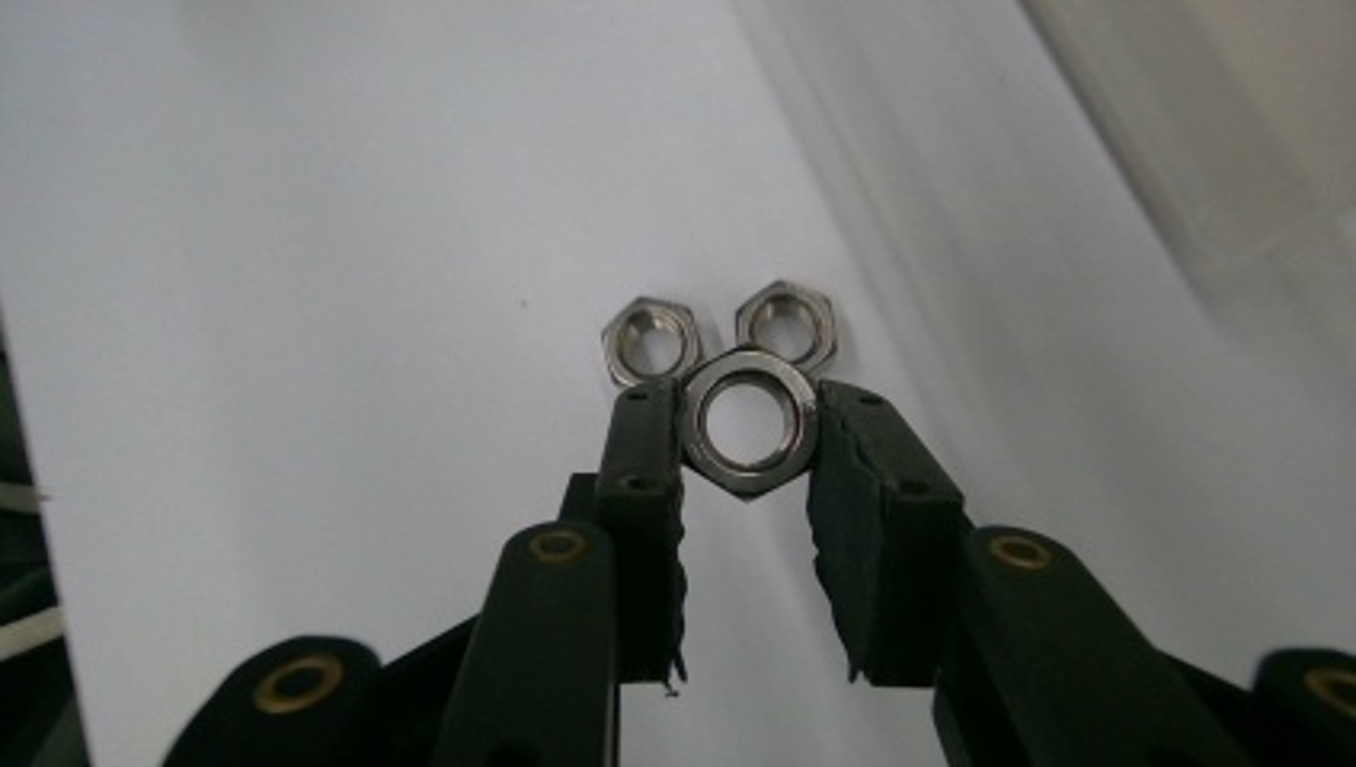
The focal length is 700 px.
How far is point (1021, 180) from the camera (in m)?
0.165
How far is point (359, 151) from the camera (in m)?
0.190
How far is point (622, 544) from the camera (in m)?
0.076
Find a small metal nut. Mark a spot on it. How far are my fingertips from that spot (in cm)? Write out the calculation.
Where the fingertips would meet: pixel (731, 423), depth ≈ 11.2 cm
Small metal nut: pixel (650, 314), depth ≈ 16.2 cm
Ahead = object depth - fingertip depth = 16.2 - 11.2 = 5.0 cm
Right of the fingertips ≈ -1.5 cm
Down from the fingertips ≈ -2.2 cm
Straight-line distance = √(ahead² + right² + down²) = √(5.0² + (-1.5)² + (-2.2)²) = 5.7 cm
